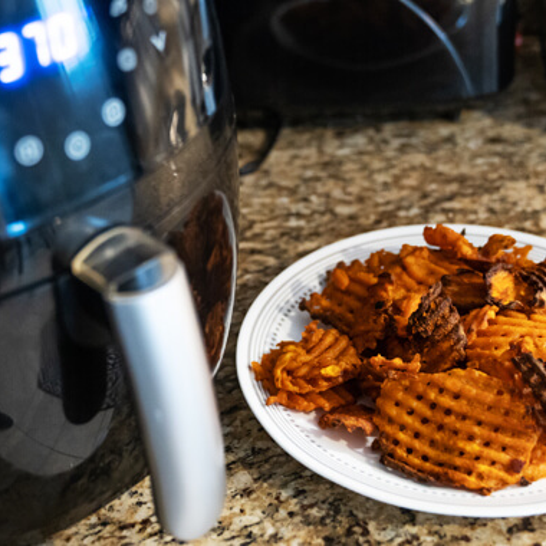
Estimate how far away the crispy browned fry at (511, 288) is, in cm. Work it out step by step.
Edges: (486, 287), (531, 287)
Real span ≈ 3.6 cm
Span in pixels = 531 − 486 = 45 px
Focal length ≈ 890 px
Distance = focal length × real span / span in pixels = 890 × 3.6 / 45 = 71.2 cm
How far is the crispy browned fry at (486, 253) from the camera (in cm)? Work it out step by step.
Edges: (427, 243), (532, 261)
Real span ≈ 9.0 cm
Span in pixels = √((532 − 427)² + (261 − 243)²) = 107 px
Distance = focal length × real span / span in pixels = 890 × 9.0 / 107 = 74.9 cm
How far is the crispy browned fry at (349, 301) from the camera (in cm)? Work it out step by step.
Edges: (395, 254), (340, 332)
Real span ≈ 8.0 cm
Span in pixels = √((395 − 340)² + (332 − 254)²) = 95 px
Distance = focal length × real span / span in pixels = 890 × 8.0 / 95 = 74.9 cm
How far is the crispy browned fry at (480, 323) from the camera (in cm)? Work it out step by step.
Edges: (466, 336), (498, 308)
Real span ≈ 3.3 cm
Span in pixels = √((498 − 466)² + (336 − 308)²) = 43 px
Distance = focal length × real span / span in pixels = 890 × 3.3 / 43 = 68.3 cm
